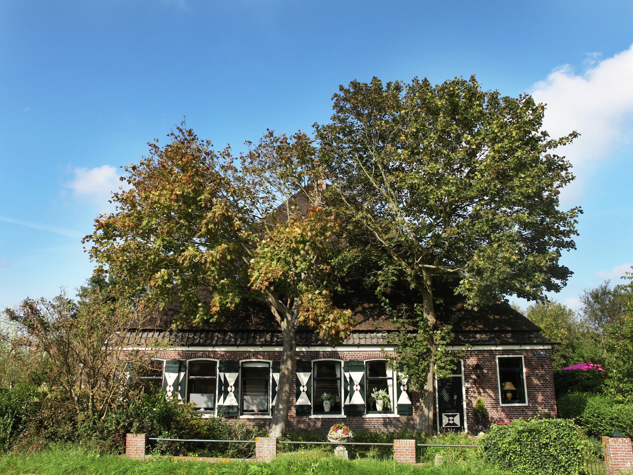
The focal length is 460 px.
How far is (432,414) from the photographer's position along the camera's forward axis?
1428 centimetres

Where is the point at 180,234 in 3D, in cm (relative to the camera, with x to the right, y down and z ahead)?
(-387, -8, 1324)

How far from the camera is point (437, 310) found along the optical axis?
17176 mm

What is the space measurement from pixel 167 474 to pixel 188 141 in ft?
30.6

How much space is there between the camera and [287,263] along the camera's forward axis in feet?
39.9

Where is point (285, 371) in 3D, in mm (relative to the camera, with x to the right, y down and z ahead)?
(-974, 4161, 14357)

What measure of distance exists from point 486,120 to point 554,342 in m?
8.30

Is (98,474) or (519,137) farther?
(519,137)

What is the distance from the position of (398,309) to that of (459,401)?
3804 mm

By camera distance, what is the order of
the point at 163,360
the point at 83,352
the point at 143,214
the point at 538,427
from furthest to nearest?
the point at 163,360, the point at 143,214, the point at 83,352, the point at 538,427

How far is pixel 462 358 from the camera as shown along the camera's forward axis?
1605cm

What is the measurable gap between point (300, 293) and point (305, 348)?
4239 mm

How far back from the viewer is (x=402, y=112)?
14717mm

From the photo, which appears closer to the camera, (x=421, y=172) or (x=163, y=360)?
(x=421, y=172)

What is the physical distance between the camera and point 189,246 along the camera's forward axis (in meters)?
12.6

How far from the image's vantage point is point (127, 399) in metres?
11.5

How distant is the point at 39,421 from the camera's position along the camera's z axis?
10943mm

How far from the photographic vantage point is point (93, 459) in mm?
9774

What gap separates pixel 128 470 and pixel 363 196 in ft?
34.8

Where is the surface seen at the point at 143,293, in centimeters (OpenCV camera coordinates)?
(-542, 176, 1462)

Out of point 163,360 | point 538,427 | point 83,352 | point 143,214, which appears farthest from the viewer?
point 163,360

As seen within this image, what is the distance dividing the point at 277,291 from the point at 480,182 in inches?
271

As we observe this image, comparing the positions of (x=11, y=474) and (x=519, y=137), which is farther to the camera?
(x=519, y=137)
